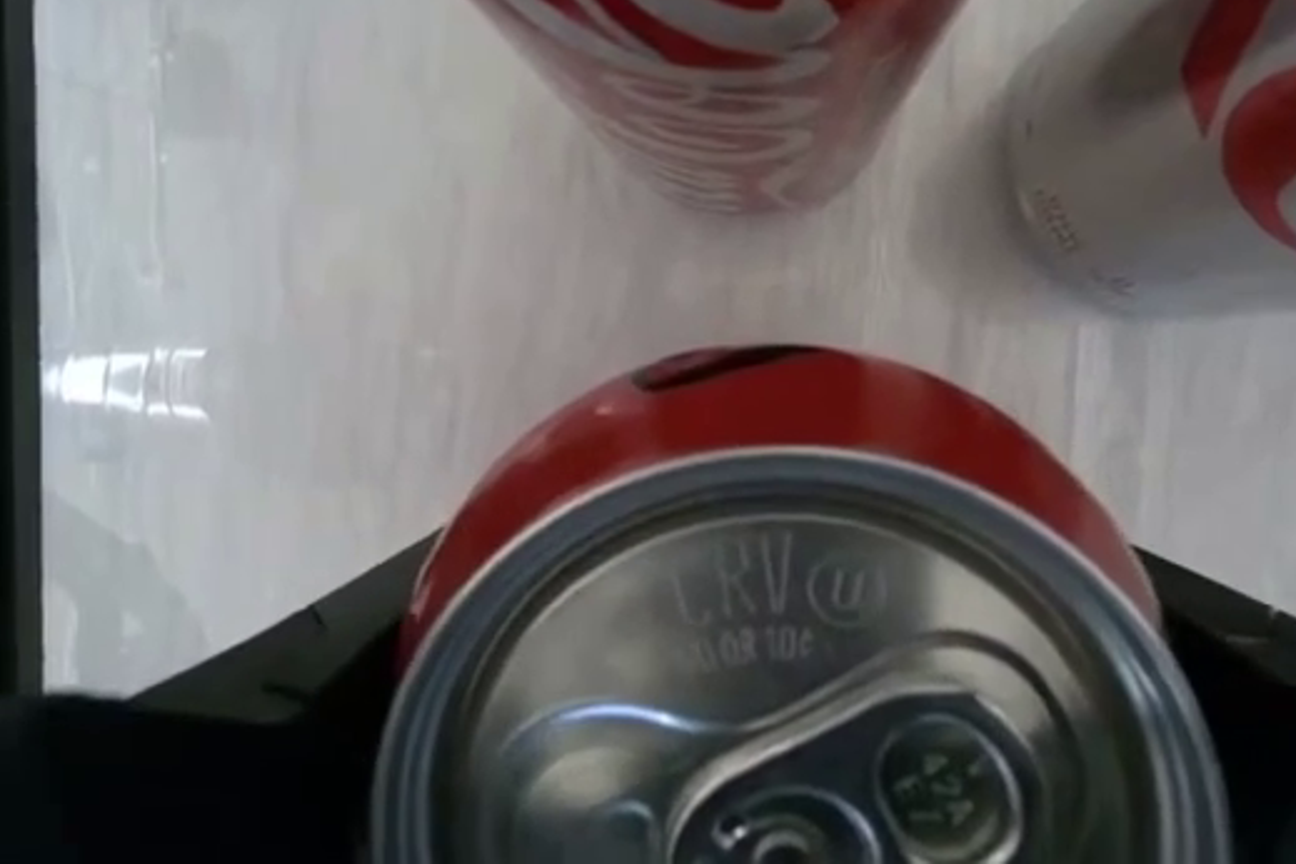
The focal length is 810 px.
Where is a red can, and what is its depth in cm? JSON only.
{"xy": [790, 640], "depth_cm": 6.2}
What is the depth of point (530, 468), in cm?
7.1
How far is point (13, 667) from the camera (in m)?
0.183
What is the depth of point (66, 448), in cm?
18.2
